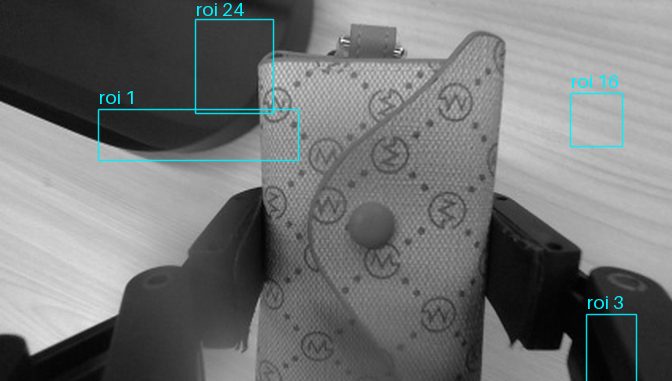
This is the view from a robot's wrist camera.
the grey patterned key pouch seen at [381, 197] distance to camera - 8 centimetres
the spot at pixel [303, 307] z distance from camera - 8 centimetres
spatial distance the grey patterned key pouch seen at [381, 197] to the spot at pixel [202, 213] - 15 centimetres
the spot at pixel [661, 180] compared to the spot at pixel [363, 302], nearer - the spot at pixel [363, 302]
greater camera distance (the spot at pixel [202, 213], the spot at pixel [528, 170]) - the spot at pixel [202, 213]
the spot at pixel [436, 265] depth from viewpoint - 8 centimetres
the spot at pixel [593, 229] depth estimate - 16 centimetres
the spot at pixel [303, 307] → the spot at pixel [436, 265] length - 3 centimetres
